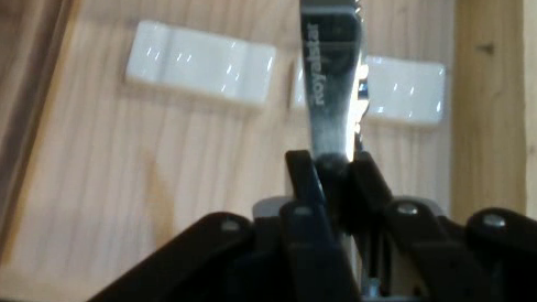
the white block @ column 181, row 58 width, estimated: 4.6 centimeters.
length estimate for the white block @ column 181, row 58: 10.2 centimeters.
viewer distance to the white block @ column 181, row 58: 48.1 centimeters.
